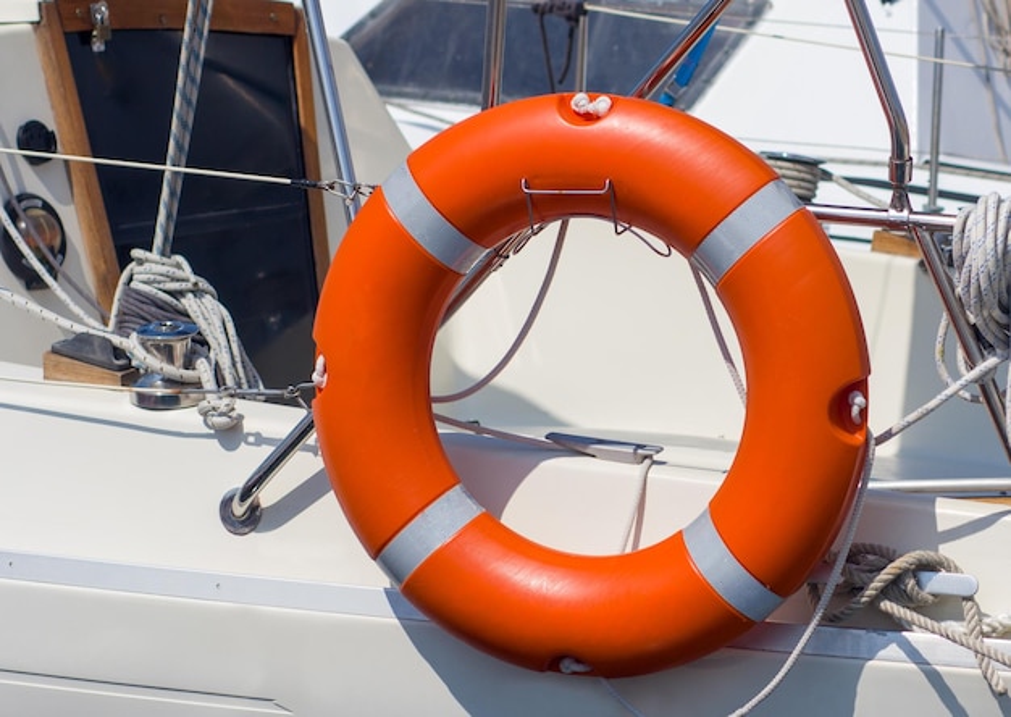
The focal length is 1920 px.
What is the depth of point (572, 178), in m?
2.429
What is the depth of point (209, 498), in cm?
263.3
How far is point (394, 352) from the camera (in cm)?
248.5
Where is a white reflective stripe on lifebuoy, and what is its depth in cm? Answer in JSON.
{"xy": [727, 570], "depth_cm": 237.7}
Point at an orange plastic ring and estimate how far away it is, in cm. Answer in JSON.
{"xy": [766, 323], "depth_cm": 238.3}
